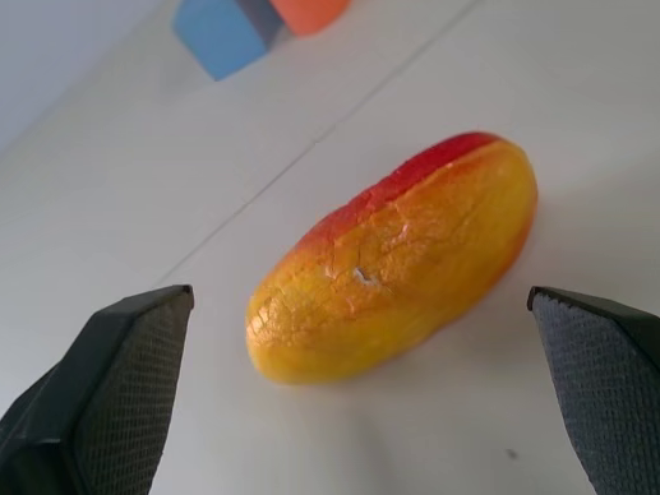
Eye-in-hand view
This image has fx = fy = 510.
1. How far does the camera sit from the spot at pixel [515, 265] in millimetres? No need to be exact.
179 millimeters
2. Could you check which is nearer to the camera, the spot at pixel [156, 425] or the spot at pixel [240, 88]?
the spot at pixel [156, 425]
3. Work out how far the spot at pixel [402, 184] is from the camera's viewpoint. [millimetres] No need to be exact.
156 millimeters
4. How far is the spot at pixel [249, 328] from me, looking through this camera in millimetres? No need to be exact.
179 millimeters
